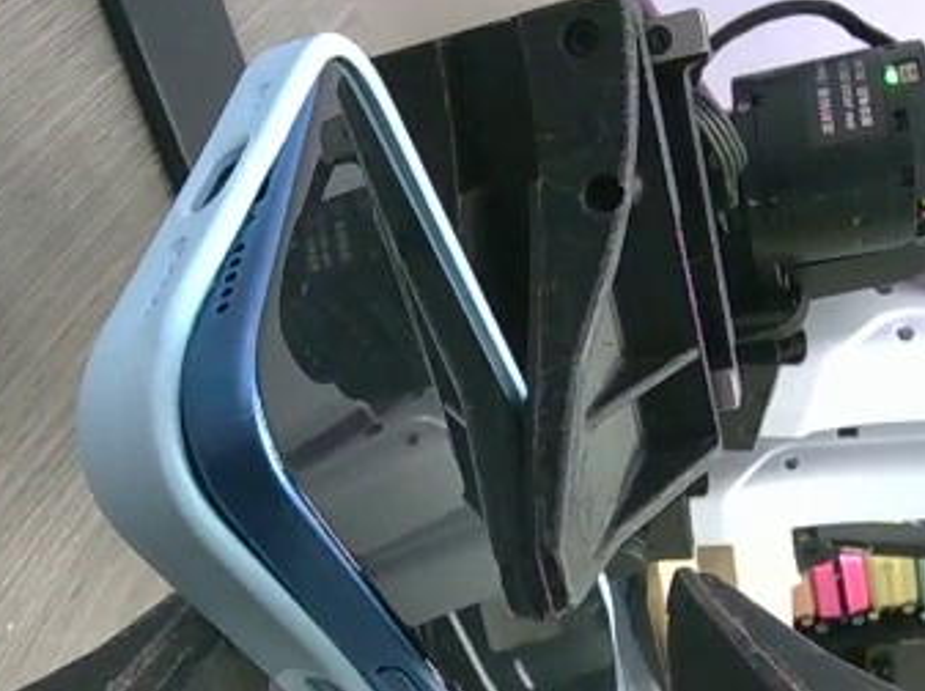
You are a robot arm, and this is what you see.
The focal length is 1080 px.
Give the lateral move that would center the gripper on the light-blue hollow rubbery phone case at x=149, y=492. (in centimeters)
Left 2.7 cm.
